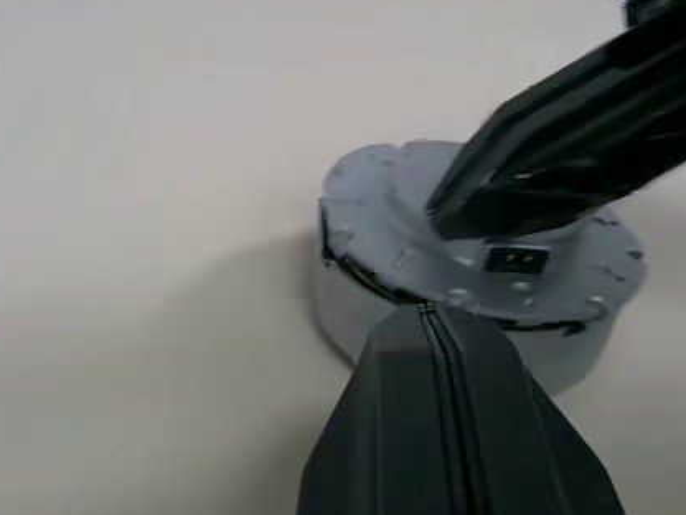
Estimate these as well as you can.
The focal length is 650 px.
Along the camera's viewing axis, the lid at <414, 233> is 17 cm out.
Going straight from the round housing at <342, 317> to the lid at <414, 233> covers 3 cm.
Measured from the camera, point <591, 326> is 16 cm away.
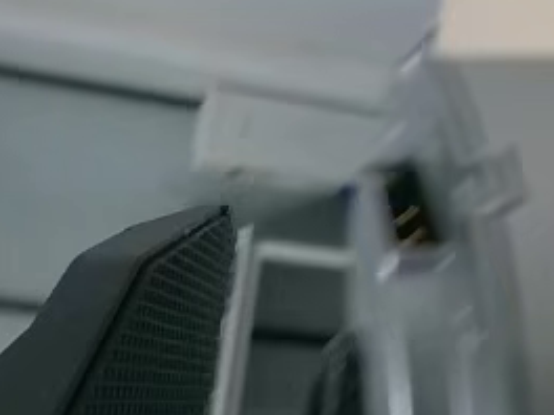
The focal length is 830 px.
Along the camera's viewing axis, point <122, 330> is 7 cm out.
Going straight from point <160, 290> to point <68, 411> covers 2 cm.
Measured from the camera, point <160, 290> is 8 cm away.
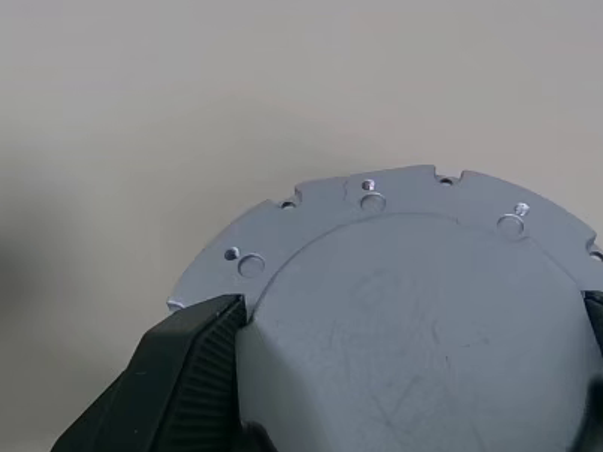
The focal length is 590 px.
Along the camera's viewing axis, the lid at <418, 385> is 9 cm out.
Going straight from point <599, 442> to the lid at <418, 385> covers 3 cm.
Measured from the camera, point <264, 344> is 9 cm away.
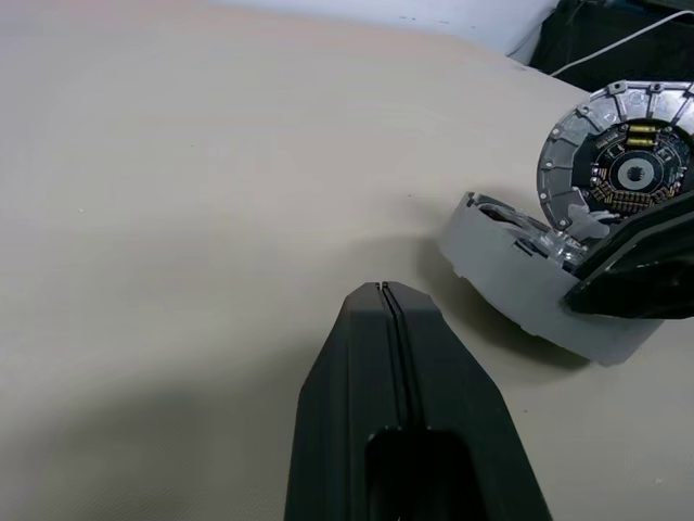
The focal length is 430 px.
Along the camera's viewing axis, the lid at <624, 163> is 18 cm out.
Going straight from point <401, 344> to point <658, 232> covers 12 cm.
Measured from the camera, point <582, 305> is 15 cm away.
